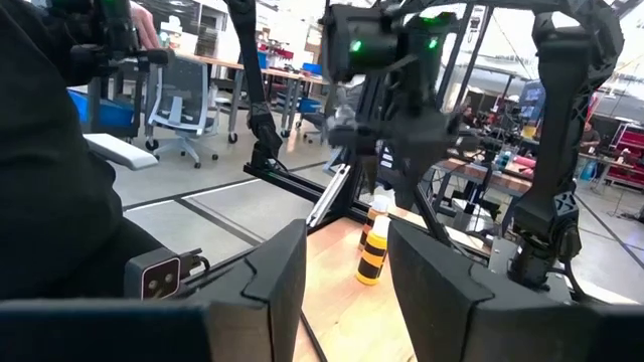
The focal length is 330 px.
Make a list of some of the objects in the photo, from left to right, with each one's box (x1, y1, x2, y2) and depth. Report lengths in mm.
- gray office chair: [148, 56, 227, 169], 3036 mm
- yellow striped bottle: [356, 215, 390, 286], 462 mm

